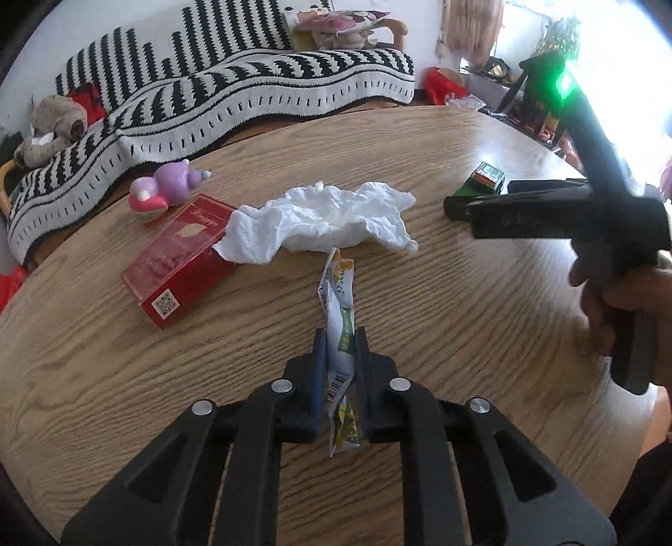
Compute the norm of the vector from the surface at <321, 64> to the surface at <236, 248>.
A. 203 millimetres
B. 403 millimetres
C. 1591 millimetres
D. 801 millimetres
D. 801 millimetres

Is the distance from the camera to the surface at <465, 381> smaller than the distance from the camera to the surface at <286, 164>?
A. No
B. Yes
B. Yes

I need to know which of the surface at <414, 220> and the surface at <310, 301> is farther from the camera.
A. the surface at <310, 301>
B. the surface at <414, 220>
B. the surface at <414, 220>

In this picture, how far from the camera is the surface at <236, 248>?
A. 238 millimetres
B. 134 millimetres
C. 75 millimetres
B. 134 millimetres

